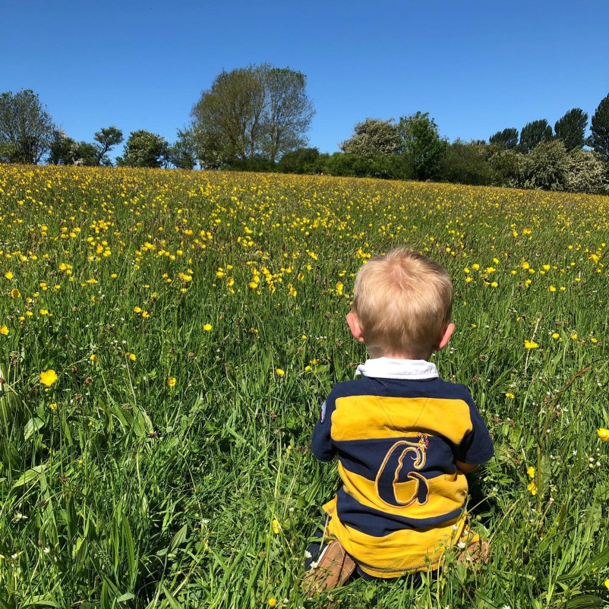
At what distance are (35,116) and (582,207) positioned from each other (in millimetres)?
56065

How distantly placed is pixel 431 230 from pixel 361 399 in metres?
5.69

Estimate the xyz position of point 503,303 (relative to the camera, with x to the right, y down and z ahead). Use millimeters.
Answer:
(1597, -7, 3545)

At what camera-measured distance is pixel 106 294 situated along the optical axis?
10.4ft

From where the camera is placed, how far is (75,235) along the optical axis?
4.39 metres

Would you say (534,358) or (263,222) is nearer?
(534,358)

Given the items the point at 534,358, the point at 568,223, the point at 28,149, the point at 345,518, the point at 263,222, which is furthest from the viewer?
the point at 28,149

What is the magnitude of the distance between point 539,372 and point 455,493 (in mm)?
1344

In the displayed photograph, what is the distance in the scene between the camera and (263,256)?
4320 millimetres

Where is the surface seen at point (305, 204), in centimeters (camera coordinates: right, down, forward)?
(2, -190, 836)

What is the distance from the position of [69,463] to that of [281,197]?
7987 millimetres

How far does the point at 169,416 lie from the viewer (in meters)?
2.21

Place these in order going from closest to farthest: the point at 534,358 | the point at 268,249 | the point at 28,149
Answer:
the point at 534,358 < the point at 268,249 < the point at 28,149

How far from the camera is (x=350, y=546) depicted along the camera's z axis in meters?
1.55

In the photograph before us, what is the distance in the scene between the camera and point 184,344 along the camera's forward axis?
2.74 m

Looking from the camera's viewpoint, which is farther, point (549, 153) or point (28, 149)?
point (28, 149)

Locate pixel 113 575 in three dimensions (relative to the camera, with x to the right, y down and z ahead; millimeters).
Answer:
(-607, 860, 1402)

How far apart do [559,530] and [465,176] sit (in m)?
41.1

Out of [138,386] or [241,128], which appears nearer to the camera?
[138,386]

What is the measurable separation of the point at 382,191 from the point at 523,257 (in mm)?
8096

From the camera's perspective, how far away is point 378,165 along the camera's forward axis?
3588 cm

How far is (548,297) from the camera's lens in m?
3.77

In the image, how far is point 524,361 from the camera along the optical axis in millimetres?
2879
